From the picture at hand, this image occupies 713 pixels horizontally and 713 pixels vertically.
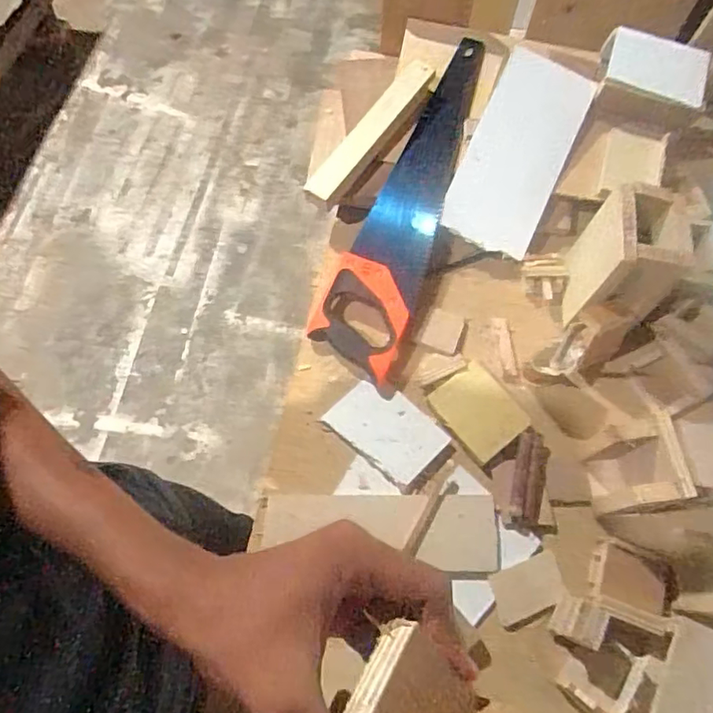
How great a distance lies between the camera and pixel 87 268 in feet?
5.597

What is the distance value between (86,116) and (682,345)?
1.955m

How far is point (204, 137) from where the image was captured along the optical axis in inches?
76.34

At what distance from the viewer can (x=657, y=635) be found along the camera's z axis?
56.3 cm

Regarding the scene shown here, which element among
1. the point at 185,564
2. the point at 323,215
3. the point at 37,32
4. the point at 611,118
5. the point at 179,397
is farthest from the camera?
the point at 37,32

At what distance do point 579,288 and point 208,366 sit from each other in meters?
1.068

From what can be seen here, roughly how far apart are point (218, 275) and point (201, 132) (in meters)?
0.591

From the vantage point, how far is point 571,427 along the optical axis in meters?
0.682

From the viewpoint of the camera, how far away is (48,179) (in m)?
1.809

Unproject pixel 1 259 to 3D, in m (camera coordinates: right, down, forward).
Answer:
(-1.062, -0.291, 1.712)

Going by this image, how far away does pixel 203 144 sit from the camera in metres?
1.912

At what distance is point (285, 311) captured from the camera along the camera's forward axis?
164.9 cm

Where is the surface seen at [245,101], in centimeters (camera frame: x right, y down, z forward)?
(-38.6, -88.3, 198.2)

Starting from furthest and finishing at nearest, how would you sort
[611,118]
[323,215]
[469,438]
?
1. [323,215]
2. [611,118]
3. [469,438]

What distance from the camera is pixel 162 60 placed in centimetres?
216.6

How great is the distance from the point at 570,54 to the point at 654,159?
203mm

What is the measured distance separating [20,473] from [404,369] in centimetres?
47.1

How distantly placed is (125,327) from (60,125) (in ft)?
2.647

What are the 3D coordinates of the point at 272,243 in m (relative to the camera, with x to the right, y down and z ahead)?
(-0.257, -0.347, 1.754)

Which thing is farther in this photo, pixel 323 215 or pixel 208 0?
pixel 208 0

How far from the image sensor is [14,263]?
5.632ft

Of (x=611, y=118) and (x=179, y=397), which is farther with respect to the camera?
(x=179, y=397)

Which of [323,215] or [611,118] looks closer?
[611,118]
